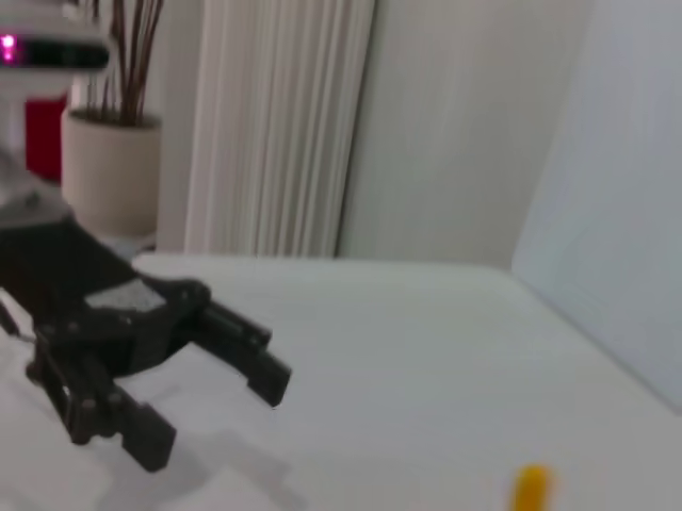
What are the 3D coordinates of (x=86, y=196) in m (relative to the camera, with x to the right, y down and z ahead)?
(-0.873, -0.203, 2.171)

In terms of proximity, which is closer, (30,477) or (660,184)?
(30,477)

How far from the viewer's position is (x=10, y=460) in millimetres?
360

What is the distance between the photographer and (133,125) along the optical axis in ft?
7.303

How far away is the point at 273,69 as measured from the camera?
1.723 m

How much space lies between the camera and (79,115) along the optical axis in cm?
231.2

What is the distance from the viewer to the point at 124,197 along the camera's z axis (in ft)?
7.038

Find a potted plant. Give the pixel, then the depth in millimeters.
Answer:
[108, 160], 2102 millimeters

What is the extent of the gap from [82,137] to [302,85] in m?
0.813

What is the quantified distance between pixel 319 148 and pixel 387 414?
4.800ft

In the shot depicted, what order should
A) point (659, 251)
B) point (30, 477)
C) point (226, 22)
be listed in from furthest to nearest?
point (226, 22) > point (659, 251) > point (30, 477)

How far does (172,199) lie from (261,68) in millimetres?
487

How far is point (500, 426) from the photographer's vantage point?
0.463m

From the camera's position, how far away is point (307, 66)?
5.722 ft

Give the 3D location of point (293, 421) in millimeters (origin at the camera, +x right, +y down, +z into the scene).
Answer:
(-36, 109, 428)

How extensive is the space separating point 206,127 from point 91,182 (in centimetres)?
62.2

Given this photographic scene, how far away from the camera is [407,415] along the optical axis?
45.6cm

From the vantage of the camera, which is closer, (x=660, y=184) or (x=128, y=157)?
(x=660, y=184)
